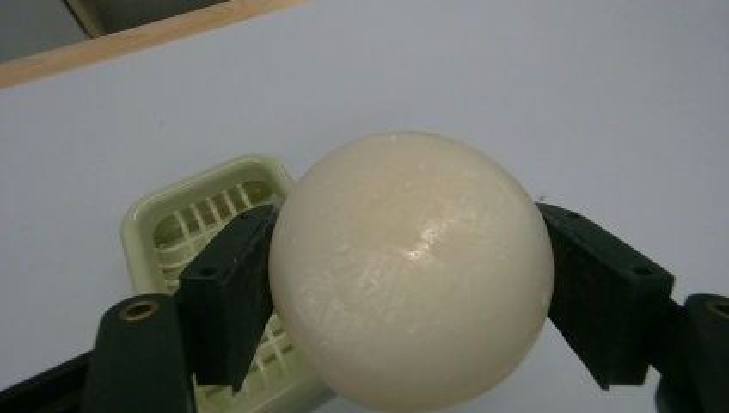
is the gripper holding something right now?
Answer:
Yes, it has a round object between its fingers.
If you stretched a string from the spot at pixel (358, 341) straight to the cream ball at (411, 272), how long would it be in mm? Digits only.
Answer:
16
Need depth of the spot at pixel (358, 341) from the camera. In mm, please. Digits only.
Answer:
69
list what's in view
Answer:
A cream round object, a pale green slotted dish, black gripper fingers and a white tabletop with a wooden edge.
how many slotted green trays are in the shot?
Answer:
Just one.
I'd like the distance from the camera to the pale green basket at (184, 221). In mm, please. Digits only.
Answer:
200
